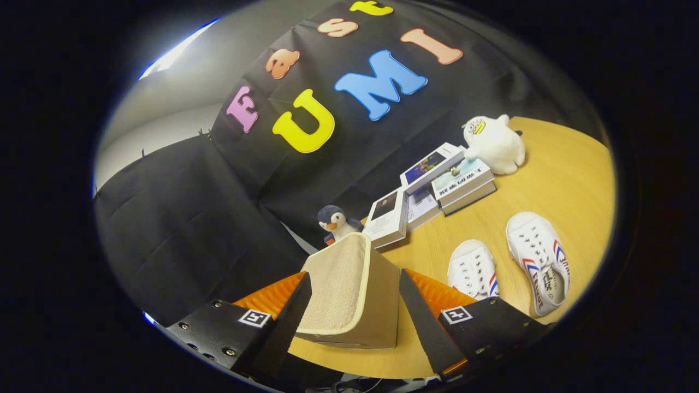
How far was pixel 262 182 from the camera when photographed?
110.9 cm

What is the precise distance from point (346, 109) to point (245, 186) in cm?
90.9

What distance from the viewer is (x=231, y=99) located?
0.831 meters

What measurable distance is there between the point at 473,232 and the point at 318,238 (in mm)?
1078

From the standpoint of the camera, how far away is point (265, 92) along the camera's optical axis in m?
0.769

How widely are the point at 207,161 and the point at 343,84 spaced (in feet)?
3.563

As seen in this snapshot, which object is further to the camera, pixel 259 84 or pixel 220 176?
pixel 220 176

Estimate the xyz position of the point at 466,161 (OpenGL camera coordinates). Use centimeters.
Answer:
(34.2, 14.6, -45.9)

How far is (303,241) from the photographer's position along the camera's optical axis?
50.54 inches

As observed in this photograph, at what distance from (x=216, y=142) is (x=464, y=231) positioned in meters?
1.659

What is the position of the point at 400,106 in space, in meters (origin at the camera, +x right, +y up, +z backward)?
(0.199, 0.499, -0.674)

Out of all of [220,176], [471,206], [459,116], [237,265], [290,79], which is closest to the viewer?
[471,206]

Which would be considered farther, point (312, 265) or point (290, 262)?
point (290, 262)

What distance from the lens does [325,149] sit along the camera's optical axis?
2.905 ft

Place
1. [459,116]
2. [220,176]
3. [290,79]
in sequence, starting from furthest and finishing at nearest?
[220,176], [290,79], [459,116]

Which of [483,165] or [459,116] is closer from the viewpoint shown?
[483,165]

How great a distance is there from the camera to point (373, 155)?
2.758ft

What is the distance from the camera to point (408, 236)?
0.527 metres

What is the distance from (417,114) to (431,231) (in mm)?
585

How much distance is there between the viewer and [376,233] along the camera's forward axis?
0.543 metres

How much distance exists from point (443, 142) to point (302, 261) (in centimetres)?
116.0

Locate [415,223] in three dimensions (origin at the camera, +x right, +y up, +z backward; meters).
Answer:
(0.185, -0.071, -0.531)

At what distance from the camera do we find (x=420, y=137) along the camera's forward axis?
0.729 m
